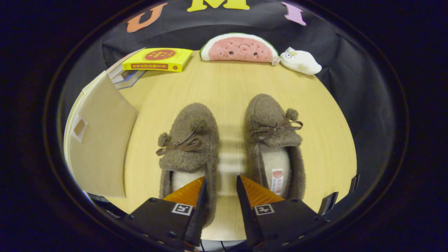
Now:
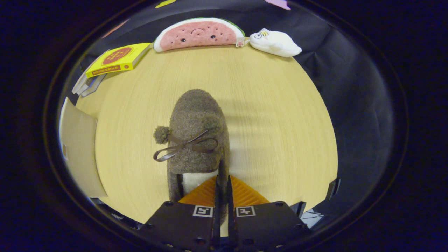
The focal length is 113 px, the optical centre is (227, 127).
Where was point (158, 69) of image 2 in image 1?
[211, 75]
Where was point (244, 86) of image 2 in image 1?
[288, 98]
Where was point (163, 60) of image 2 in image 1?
[213, 69]
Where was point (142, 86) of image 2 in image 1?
[198, 87]
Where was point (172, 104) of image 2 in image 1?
[236, 106]
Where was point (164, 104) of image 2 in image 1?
[229, 105]
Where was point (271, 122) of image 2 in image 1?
[310, 125]
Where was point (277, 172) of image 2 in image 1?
[318, 163]
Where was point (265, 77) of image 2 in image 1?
[299, 92]
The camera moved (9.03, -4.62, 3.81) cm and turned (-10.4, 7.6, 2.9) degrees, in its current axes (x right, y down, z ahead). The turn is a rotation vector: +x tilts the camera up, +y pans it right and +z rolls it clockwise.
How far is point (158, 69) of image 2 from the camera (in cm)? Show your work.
Match in image 1: (211, 75)
Lens distortion: too large to triangulate
Depth: about 22.1 cm
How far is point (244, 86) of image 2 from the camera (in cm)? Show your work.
Match in image 1: (288, 98)
Lens distortion: too large to triangulate
Depth: about 23.3 cm
